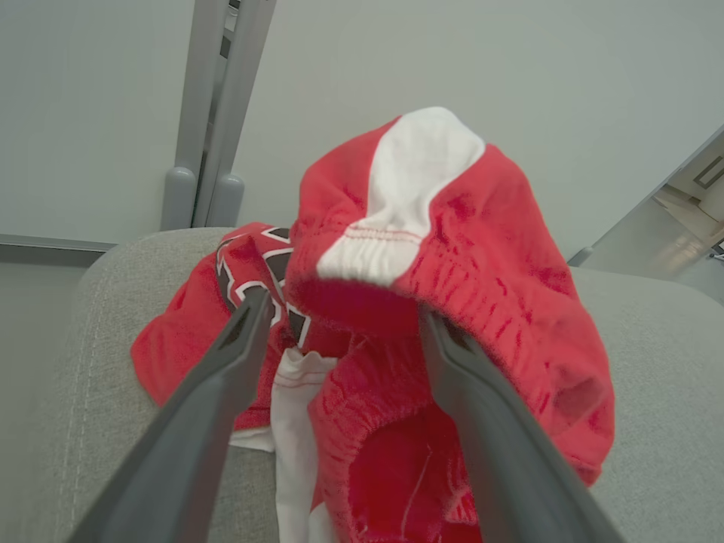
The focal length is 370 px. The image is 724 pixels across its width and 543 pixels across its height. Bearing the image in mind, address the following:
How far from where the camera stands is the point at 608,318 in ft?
1.480

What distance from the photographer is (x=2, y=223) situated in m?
0.469

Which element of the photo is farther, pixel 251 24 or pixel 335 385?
pixel 251 24

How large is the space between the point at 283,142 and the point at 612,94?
1.913ft

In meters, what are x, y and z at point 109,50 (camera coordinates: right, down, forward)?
(-0.280, -0.247, 0.380)

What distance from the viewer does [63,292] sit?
52.9 cm

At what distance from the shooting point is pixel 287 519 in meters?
0.163

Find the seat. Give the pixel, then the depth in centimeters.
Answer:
(678, 363), 44.7 centimeters

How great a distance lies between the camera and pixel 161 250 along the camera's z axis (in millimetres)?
267

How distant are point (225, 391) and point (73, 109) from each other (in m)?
0.506

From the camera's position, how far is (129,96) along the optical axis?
16.48 inches

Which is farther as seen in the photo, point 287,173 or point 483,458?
point 287,173

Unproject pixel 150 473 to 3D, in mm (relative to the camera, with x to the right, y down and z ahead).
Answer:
(-34, 33, 56)

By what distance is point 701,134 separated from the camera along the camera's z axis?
84.1 cm

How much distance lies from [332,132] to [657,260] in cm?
257.8

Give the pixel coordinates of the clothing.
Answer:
(451,249)

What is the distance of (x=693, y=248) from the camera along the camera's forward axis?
2925 millimetres

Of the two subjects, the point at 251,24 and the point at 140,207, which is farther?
the point at 140,207

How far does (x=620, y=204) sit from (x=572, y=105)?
41.1 cm
